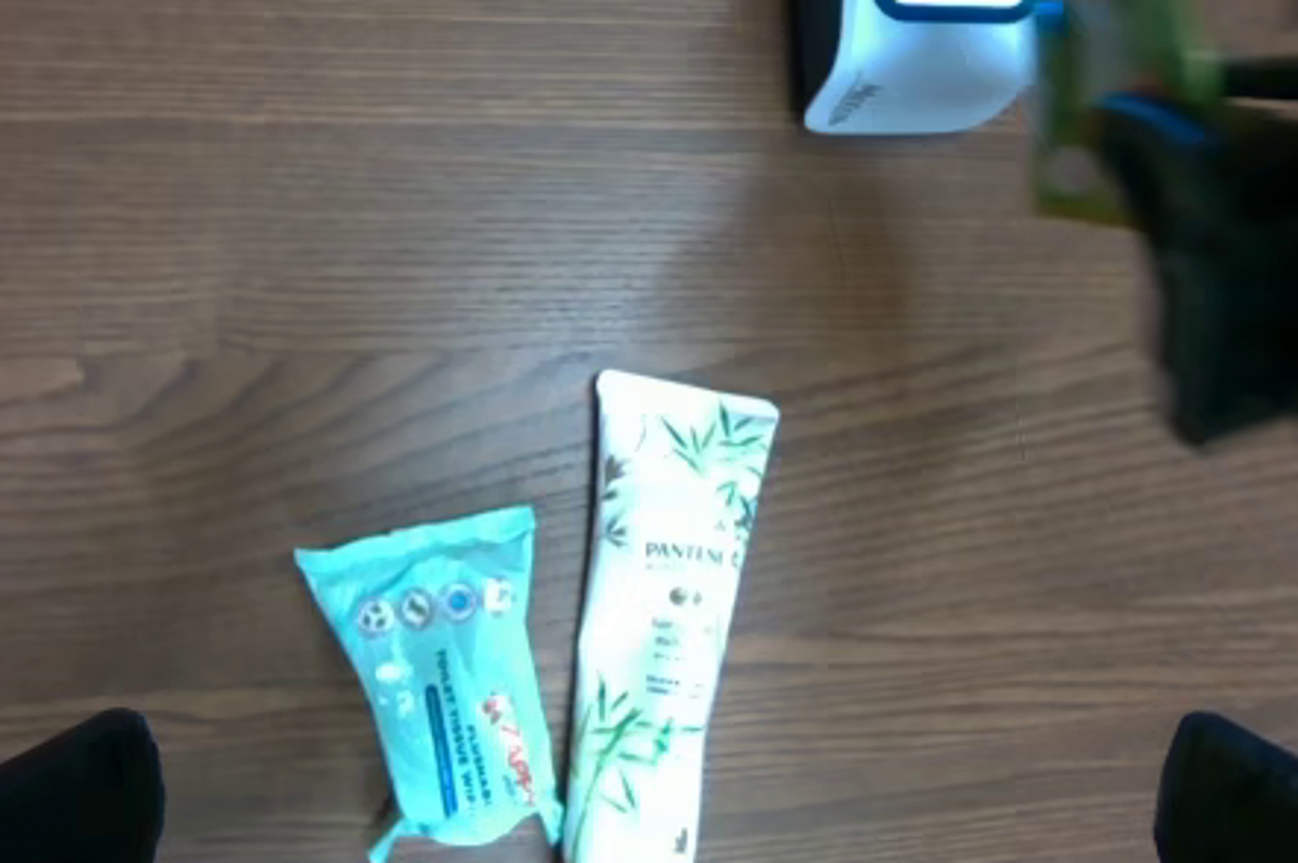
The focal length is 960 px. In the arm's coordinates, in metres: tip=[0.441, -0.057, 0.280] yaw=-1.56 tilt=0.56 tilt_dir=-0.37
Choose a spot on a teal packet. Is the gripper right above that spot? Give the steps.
Teal packet: pixel (421, 588)
Going straight down, the gripper lands at: (479, 559)
Gap right in the image ≈ -0.020 m
Gap up in the image ≈ -0.011 m
Image right, in the arm's axes = (cos(yaw), sin(yaw)) = (cos(-1.56), sin(-1.56)) = (0.011, -1.000)
Image up, in the arm's axes = (-sin(yaw), cos(yaw)) = (1.000, 0.011)
Move = gap right × image right + gap up × image up = -0.020 × (0.011, -1.000) + (-0.011) × (1.000, 0.011) = (-0.011, 0.020) m
New position = tip + move = (0.441, -0.057) + (-0.011, 0.020) = (0.430, -0.037) m
Distance to move = √((-0.011)² + 0.020²) = 0.023 m
Lined up (within 0.02 m)? 0.023 ≥ 0.02, so no
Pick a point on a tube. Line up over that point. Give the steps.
Tube: pixel (682, 435)
Going straight down, the gripper lands at: (479, 559)
Gap right in the image ≈ 0.078 m
Gap up in the image ≈ 0.047 m
Image right, in the arm's axes = (cos(yaw), sin(yaw)) = (cos(-1.56), sin(-1.56)) = (0.011, -1.000)
Image up, in the arm's axes = (-sin(yaw), cos(yaw)) = (1.000, 0.011)
Move = gap right × image right + gap up × image up = 0.078 × (0.011, -1.000) + 0.047 × (1.000, 0.011) = (0.048, -0.077) m
New position = tip + move = (0.441, -0.057) + (0.048, -0.077) = (0.489, -0.134) m
Distance to move = √(0.048² + (-0.077)²) = 0.091 m
Lined up before the move (within 0.02 m)? 0.091 ≥ 0.02, so no
